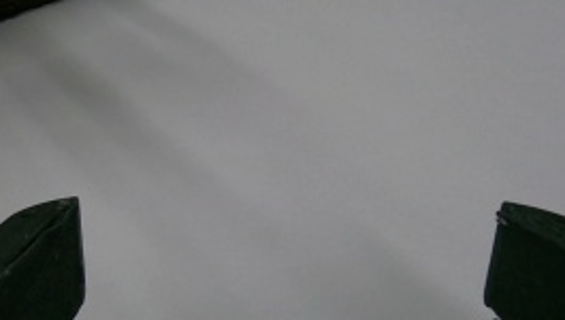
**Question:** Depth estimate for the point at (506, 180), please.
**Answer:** 23.4 centimetres

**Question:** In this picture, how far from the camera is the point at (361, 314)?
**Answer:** 18.6 centimetres

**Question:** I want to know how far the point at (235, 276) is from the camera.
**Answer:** 19.7 centimetres

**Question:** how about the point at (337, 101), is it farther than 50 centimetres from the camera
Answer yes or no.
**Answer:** no

